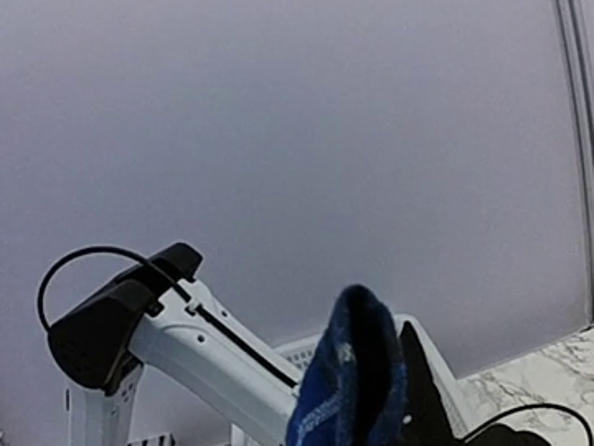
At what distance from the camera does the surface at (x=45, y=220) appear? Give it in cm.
73.8
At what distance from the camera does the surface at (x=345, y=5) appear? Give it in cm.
70.6
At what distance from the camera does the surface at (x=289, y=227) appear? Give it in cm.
77.9
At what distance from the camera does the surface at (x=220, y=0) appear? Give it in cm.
68.9
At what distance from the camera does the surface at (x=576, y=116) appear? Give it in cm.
77.4
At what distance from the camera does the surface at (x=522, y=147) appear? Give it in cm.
78.3
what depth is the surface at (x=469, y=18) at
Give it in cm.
72.5
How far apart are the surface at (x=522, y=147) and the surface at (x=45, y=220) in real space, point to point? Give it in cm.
68.7
